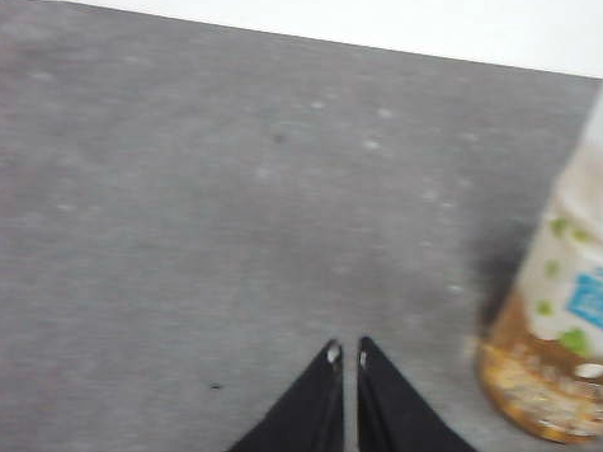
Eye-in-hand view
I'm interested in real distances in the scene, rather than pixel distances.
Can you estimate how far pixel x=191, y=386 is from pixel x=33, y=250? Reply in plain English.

approx 13.1 cm

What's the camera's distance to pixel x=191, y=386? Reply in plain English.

I'd say 26.1 cm.

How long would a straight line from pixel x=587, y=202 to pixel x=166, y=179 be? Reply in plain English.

Around 27.9 cm, point to point.

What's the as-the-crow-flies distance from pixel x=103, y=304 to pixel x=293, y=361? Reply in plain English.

It comes to 10.0 cm.

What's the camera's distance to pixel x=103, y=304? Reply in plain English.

Around 29.9 cm.

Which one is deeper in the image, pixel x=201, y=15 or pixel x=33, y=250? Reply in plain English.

That's pixel x=201, y=15.

